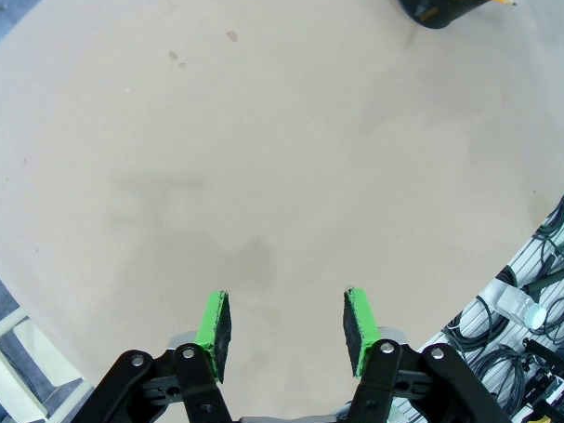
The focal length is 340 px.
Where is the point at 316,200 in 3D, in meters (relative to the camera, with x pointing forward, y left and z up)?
(0.324, -0.033, 0.011)

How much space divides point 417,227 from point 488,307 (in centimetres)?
34.7

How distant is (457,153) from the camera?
0.338m

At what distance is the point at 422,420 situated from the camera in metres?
0.554

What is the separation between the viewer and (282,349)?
347mm

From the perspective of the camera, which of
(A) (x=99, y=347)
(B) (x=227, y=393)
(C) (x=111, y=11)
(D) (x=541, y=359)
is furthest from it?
(D) (x=541, y=359)

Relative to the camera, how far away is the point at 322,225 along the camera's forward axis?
12.98 inches

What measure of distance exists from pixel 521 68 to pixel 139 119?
46.1 centimetres

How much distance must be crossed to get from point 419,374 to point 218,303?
83mm

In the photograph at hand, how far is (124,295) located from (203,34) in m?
0.270

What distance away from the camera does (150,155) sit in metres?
0.296

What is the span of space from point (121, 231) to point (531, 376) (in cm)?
91.0

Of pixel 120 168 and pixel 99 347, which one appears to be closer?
pixel 120 168

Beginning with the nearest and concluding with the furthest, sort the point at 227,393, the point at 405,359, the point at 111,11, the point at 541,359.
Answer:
the point at 405,359
the point at 111,11
the point at 227,393
the point at 541,359

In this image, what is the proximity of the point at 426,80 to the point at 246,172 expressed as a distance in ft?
0.705

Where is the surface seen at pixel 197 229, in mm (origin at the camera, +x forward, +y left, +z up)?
(314, 81, -17)

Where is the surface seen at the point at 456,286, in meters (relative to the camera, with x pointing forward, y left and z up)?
(0.367, -0.214, -0.091)

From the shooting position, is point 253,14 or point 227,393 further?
point 227,393

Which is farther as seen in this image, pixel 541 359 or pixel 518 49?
pixel 541 359

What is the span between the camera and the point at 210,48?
11.30 inches

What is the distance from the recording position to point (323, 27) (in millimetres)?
297

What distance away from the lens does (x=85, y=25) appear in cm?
26.3

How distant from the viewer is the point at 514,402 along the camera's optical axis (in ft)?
1.898
